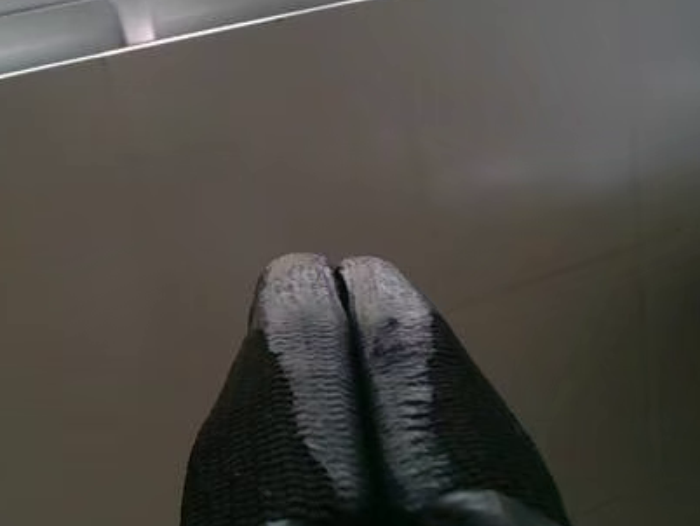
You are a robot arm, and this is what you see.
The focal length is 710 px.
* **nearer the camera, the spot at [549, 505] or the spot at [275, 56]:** spot at [549, 505]
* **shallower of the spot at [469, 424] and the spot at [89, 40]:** spot at [469, 424]
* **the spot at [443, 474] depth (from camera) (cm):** 6
